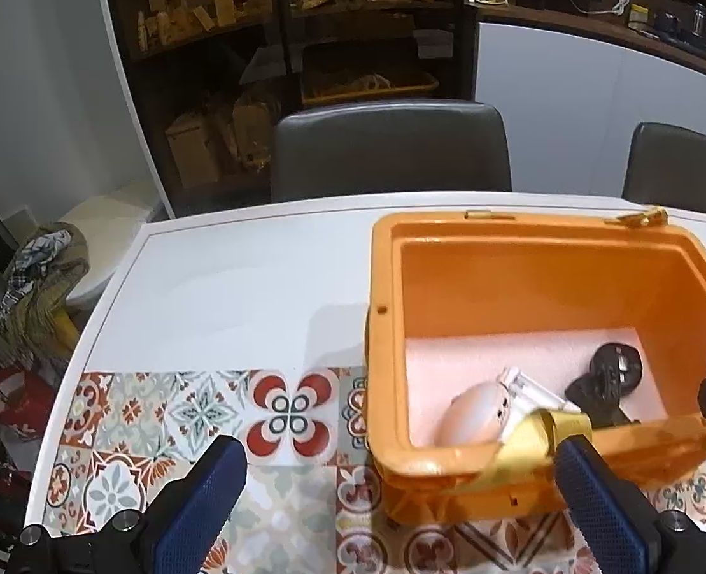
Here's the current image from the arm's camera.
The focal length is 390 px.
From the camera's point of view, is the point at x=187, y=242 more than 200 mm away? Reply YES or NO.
YES.
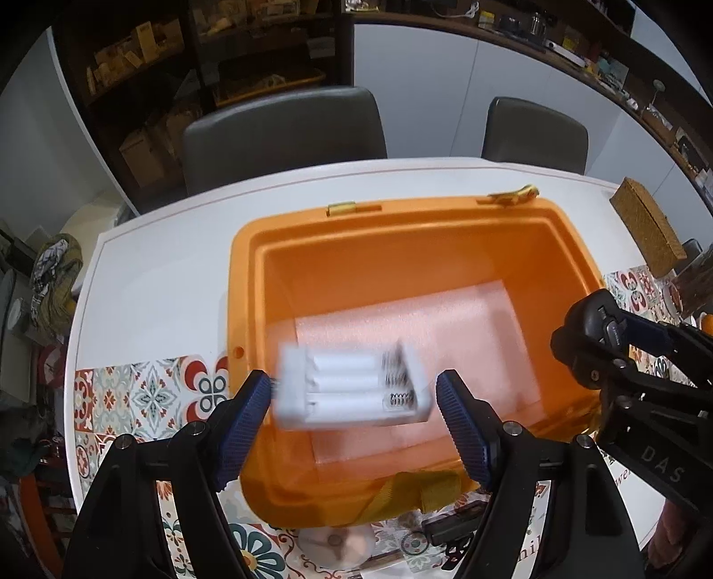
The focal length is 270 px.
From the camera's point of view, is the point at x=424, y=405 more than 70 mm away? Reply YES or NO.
YES.
